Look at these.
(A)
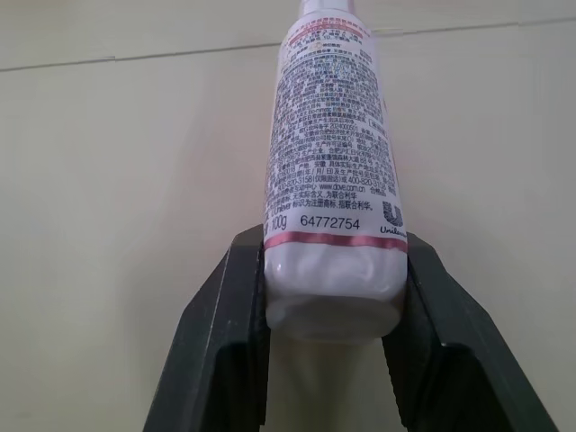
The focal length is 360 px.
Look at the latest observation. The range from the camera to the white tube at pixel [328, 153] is 7 cm.
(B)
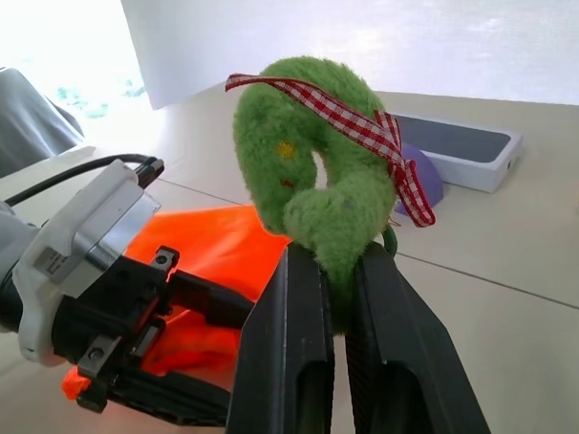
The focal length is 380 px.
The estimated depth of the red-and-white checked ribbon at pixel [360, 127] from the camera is 9 cm.
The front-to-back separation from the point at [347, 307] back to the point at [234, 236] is 23 cm.
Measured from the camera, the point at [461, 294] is 27 cm away.
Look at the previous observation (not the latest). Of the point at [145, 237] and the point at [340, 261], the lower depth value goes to the point at [340, 261].
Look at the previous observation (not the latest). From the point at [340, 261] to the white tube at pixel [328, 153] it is 2 cm.
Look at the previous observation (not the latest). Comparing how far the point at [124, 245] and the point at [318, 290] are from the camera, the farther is the point at [124, 245].
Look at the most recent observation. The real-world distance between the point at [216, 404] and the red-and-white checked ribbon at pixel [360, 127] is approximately 14 cm.
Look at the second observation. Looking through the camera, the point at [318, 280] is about 7 cm away.
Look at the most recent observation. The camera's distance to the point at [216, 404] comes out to 16 cm.
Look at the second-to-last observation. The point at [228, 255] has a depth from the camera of 7 cm.
